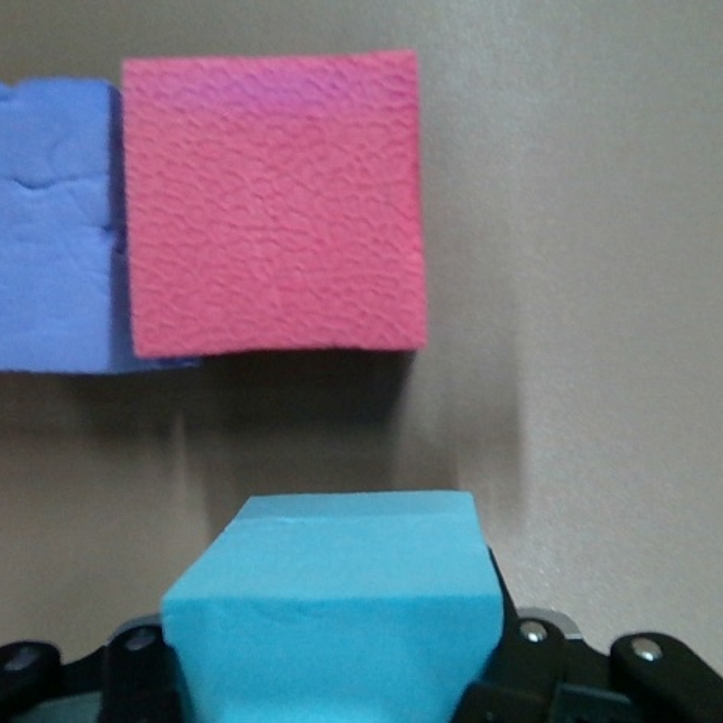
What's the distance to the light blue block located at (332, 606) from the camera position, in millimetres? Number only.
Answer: 100
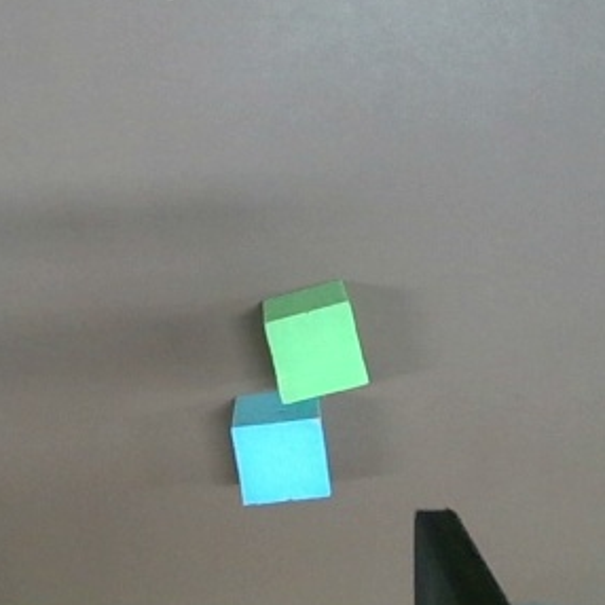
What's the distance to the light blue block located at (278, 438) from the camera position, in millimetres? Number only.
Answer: 560
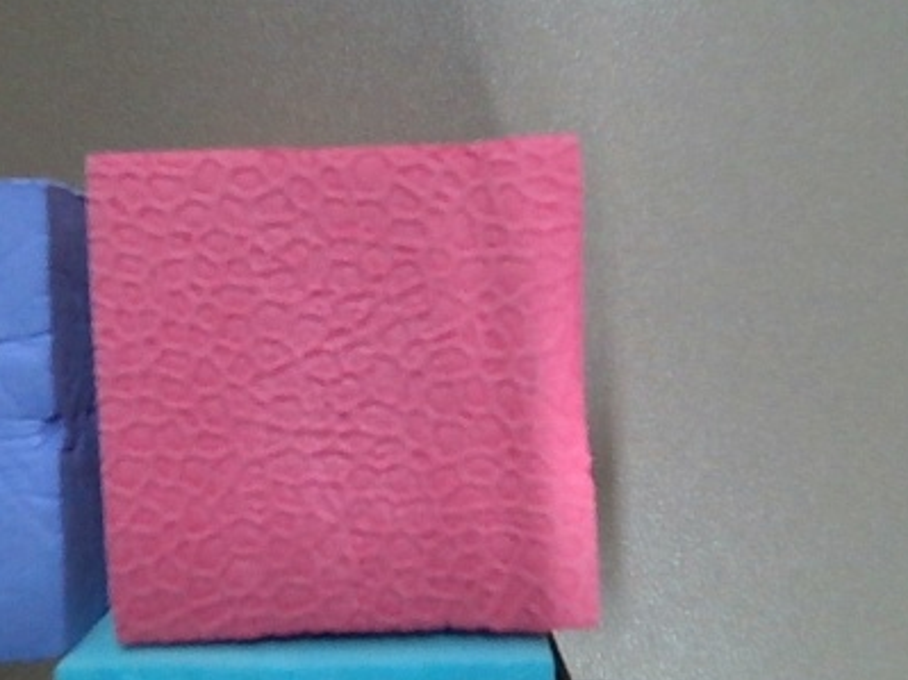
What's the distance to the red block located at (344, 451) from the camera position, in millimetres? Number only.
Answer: 110
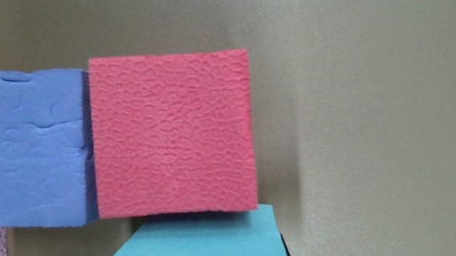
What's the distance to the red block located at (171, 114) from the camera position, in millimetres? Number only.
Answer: 122
